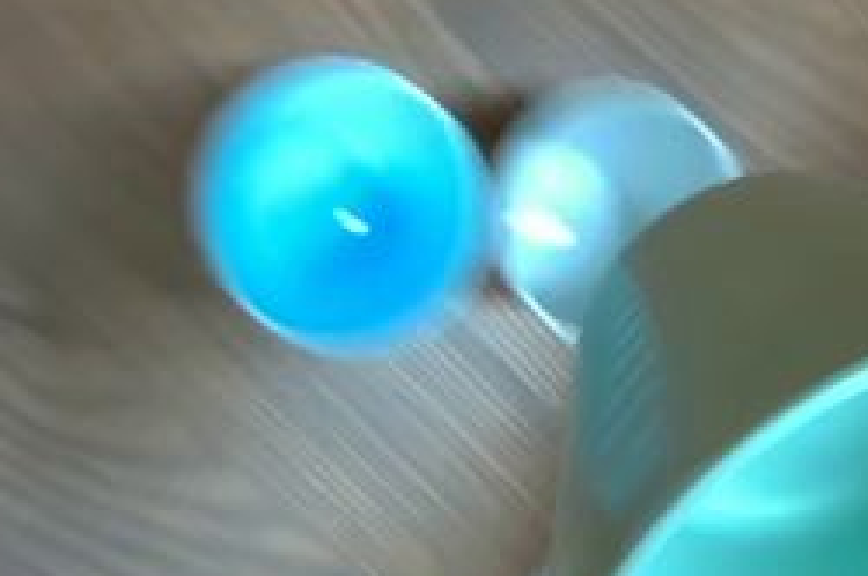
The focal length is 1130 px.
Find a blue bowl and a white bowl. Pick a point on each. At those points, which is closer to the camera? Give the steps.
Blue bowl: pixel (335, 164), depth ≈ 32.0 cm
White bowl: pixel (605, 157), depth ≈ 40.4 cm
Compare the depths: 32.0 < 40.4
Closer: blue bowl
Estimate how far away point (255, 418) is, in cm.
38.4
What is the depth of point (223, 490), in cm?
38.3
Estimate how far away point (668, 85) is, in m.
0.423
